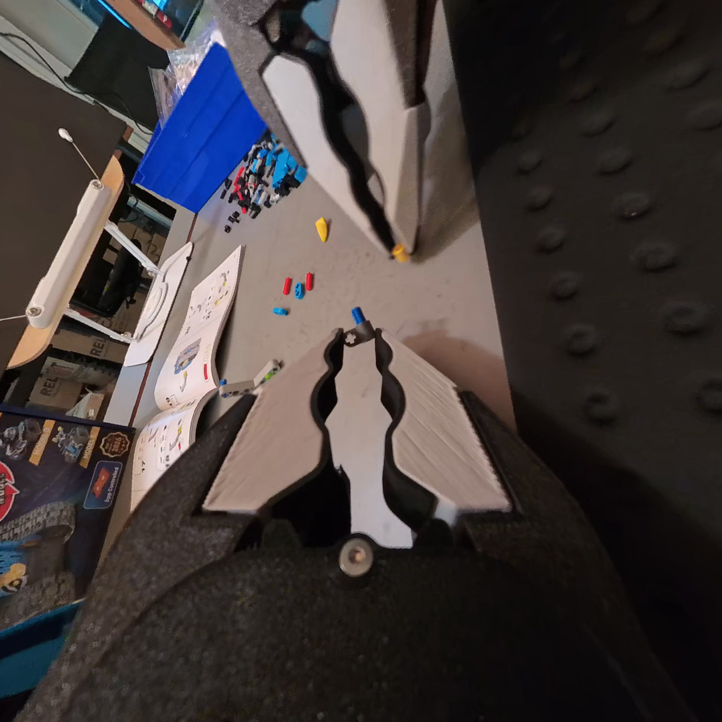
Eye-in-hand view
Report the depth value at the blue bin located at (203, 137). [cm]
46.1 centimetres

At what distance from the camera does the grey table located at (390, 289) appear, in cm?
18.8 centimetres

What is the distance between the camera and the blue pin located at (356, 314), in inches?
5.5 inches

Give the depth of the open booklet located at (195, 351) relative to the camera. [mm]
327 millimetres

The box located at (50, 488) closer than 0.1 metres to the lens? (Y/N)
N

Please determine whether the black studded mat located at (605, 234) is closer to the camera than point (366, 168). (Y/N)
Y

